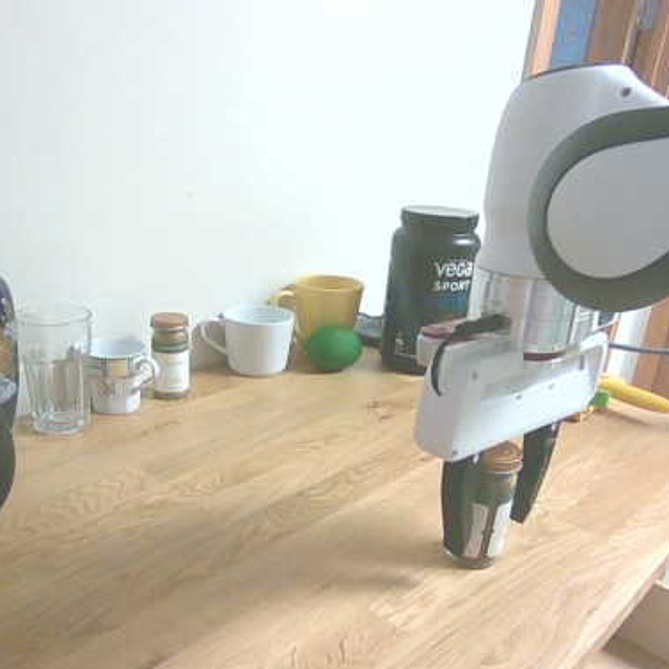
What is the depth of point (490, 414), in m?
0.497
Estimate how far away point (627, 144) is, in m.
0.335
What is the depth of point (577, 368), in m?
0.557
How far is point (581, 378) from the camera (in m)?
0.565
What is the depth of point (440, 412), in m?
0.479
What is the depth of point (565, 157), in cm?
36.1
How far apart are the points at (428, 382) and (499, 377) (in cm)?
5.3
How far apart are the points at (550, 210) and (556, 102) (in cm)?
11.6
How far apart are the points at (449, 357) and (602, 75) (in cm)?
19.2
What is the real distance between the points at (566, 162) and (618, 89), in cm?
11.3
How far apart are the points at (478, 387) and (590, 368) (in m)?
0.153
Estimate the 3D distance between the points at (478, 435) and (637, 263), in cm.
17.9
